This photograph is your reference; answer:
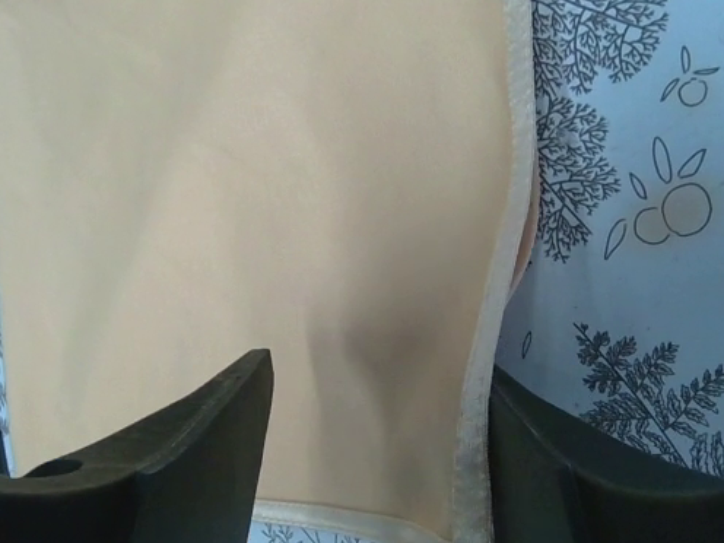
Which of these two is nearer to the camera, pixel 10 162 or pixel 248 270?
pixel 248 270

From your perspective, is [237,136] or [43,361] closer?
[237,136]

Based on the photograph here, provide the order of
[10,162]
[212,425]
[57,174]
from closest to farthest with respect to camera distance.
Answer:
[212,425] → [57,174] → [10,162]

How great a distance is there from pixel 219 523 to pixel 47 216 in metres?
0.200

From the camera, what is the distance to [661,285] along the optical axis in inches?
4.97

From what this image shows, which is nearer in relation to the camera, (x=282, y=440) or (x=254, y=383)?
(x=254, y=383)

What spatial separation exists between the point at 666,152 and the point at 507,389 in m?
0.063

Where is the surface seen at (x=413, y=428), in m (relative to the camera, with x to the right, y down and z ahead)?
(0.015, 0.044, 0.160)

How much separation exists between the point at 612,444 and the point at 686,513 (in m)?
0.041

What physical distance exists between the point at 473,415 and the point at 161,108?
5.91 inches

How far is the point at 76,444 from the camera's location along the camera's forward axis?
9.77 inches

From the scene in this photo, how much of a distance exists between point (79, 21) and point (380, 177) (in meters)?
0.155

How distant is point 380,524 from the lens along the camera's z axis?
16.7 centimetres

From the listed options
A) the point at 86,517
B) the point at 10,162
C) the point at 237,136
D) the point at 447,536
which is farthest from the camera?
the point at 10,162

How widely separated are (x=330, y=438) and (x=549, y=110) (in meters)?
0.113

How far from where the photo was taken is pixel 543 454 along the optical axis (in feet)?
0.269

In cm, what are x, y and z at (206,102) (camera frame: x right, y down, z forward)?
(-5.1, -5.5, 18.9)

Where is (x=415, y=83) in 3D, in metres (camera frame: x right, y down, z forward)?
(0.014, -0.050, 0.153)

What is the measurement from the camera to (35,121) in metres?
0.255

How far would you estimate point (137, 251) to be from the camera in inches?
8.46

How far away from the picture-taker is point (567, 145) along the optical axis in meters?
0.135

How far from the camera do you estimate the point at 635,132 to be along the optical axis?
127 millimetres

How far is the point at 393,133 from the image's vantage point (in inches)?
6.19
